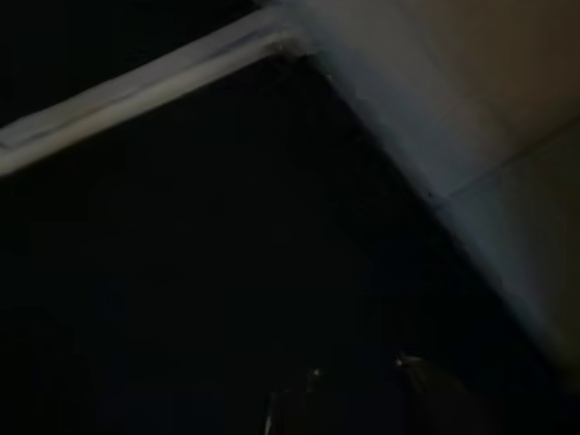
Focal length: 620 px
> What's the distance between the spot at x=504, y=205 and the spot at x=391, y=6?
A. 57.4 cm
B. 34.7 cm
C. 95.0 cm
B
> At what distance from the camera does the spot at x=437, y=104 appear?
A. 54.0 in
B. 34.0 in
B
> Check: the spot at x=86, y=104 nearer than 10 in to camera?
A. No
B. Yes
A
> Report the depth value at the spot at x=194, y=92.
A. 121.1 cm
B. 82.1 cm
B
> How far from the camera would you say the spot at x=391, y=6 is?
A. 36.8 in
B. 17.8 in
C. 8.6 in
A
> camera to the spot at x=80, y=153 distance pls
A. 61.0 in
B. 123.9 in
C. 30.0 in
C
